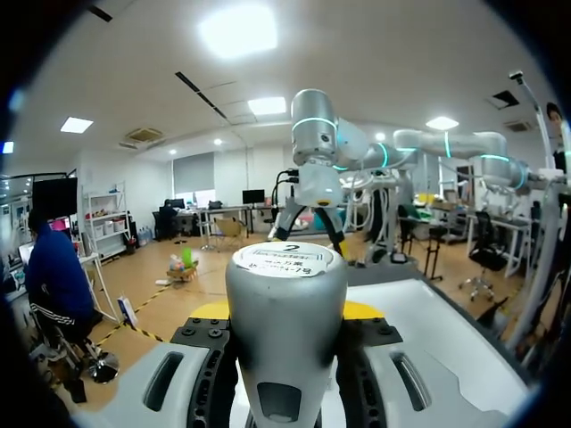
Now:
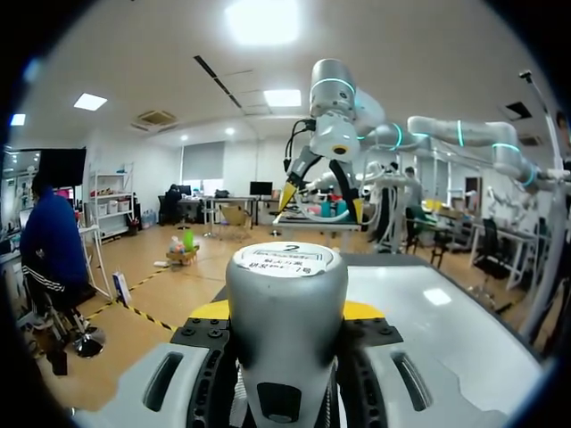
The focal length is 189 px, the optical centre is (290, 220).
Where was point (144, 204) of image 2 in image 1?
[140, 221]
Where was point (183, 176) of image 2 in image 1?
[175, 189]
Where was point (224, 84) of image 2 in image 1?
[207, 97]
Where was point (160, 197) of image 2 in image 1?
[154, 213]
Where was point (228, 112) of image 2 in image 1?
[215, 124]
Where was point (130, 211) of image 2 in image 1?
[126, 230]
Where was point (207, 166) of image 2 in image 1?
[198, 177]
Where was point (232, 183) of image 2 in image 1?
[224, 192]
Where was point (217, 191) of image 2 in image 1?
[210, 202]
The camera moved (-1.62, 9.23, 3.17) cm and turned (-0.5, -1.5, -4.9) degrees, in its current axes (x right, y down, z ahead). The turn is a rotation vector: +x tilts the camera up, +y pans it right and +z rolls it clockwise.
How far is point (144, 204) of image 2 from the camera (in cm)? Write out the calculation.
Same point in image 1: (140, 221)
Lens distortion: too large to triangulate
Estimated depth ≈ 394.3 cm
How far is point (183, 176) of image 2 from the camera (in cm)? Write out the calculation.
Same point in image 1: (175, 189)
Lens distortion: too large to triangulate
Estimated depth ≈ 498.9 cm
